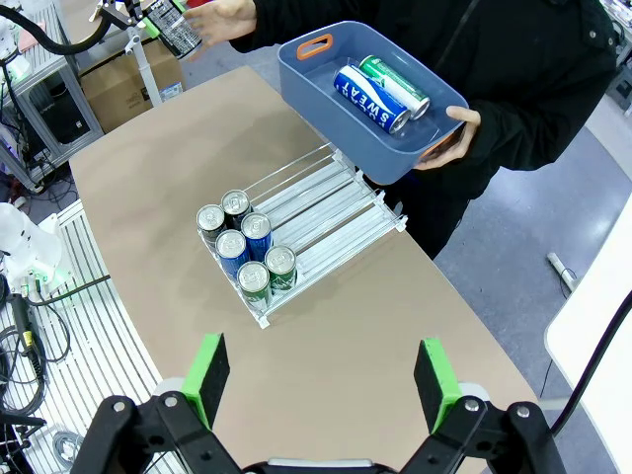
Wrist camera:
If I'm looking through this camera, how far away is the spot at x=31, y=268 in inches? Approximately 28.1 in.
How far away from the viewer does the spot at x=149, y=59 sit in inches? It's about 65.6 in away.
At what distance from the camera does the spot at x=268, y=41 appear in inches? The depth is 24.0 in.
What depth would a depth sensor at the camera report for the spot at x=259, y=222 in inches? 23.6 in from the camera.
